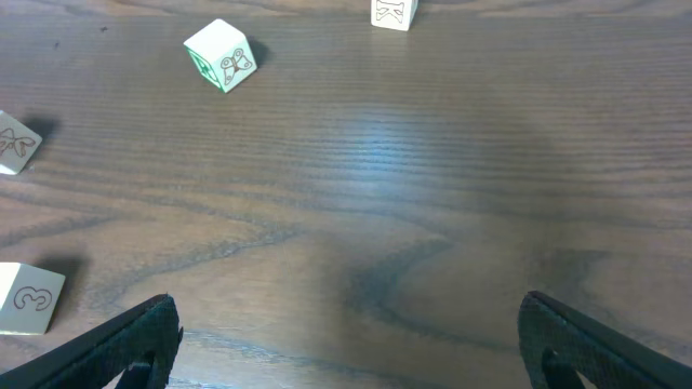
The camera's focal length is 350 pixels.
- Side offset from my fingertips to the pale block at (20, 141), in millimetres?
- Roughly 214 millimetres to the left for the pale block at (20, 141).
